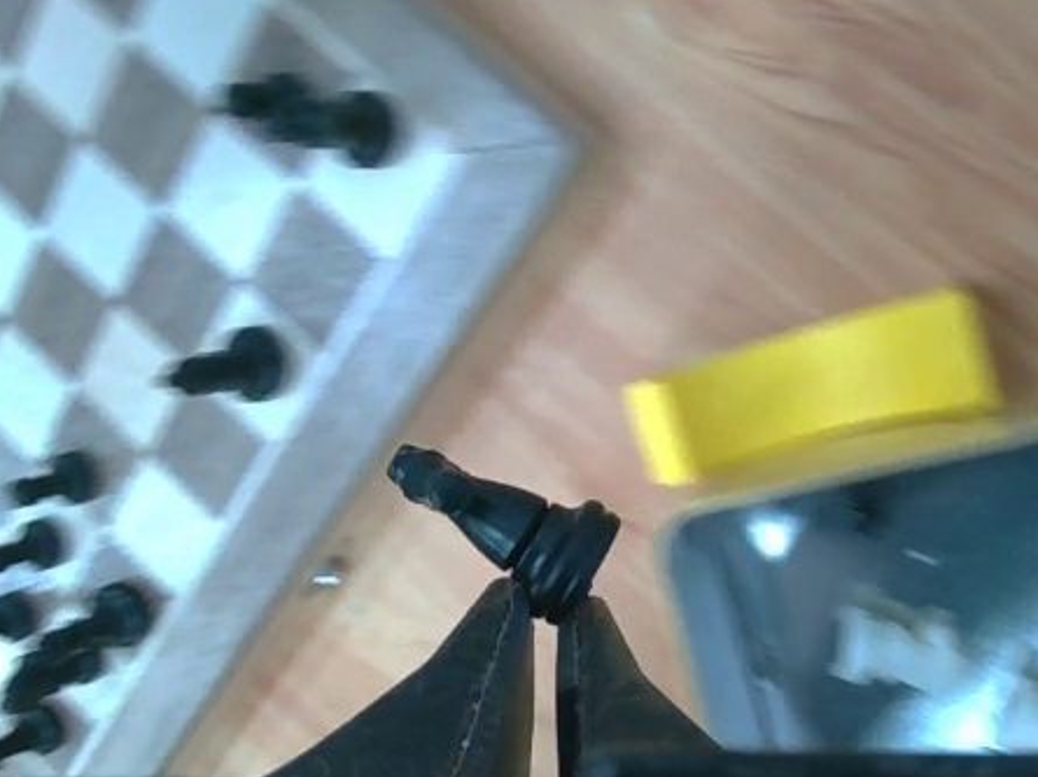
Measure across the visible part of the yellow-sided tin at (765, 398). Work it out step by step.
True size: about 7.6 cm
Endpoints: (636, 430), (985, 345)
Size in pixels = sqrt((985 - 636)^2 + (430 - 345)^2) = 359 px
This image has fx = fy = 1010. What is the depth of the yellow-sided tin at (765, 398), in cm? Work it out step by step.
Depth = focal length * true size / size in pixels = 1010 * 7.6 / 359 = 21.4 cm
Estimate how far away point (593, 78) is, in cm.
24.0
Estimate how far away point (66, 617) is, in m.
0.308
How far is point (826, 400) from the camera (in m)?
0.229
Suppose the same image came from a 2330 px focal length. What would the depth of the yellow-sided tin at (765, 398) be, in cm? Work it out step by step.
Depth = focal length * true size / size in pixels = 2330 * 7.6 / 359 = 49.3 cm
